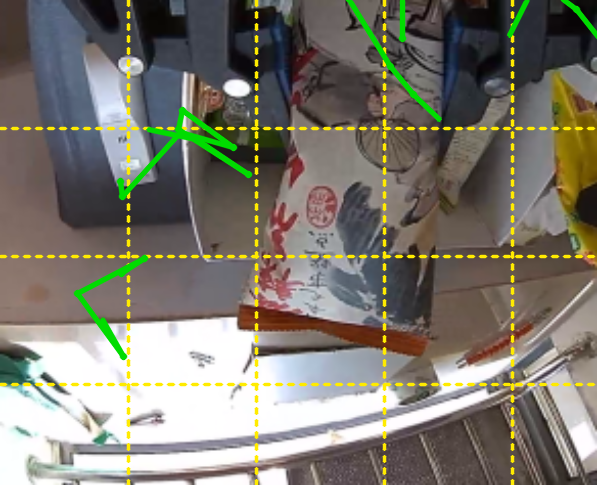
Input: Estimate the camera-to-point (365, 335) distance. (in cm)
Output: Approximately 9.7cm.
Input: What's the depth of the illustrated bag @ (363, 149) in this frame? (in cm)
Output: Approximately 8.3cm.
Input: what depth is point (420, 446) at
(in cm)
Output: Approximately 67.9cm.
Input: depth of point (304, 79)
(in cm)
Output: Approximately 8.3cm.
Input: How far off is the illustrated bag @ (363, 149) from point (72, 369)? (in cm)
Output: Approximately 44.7cm.
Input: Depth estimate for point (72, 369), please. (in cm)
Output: Approximately 36.5cm.
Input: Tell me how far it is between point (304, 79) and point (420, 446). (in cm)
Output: Approximately 81.5cm.
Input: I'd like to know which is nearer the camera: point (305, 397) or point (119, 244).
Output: Point (119, 244).
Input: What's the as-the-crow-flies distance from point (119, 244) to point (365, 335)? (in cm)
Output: Approximately 34.3cm.
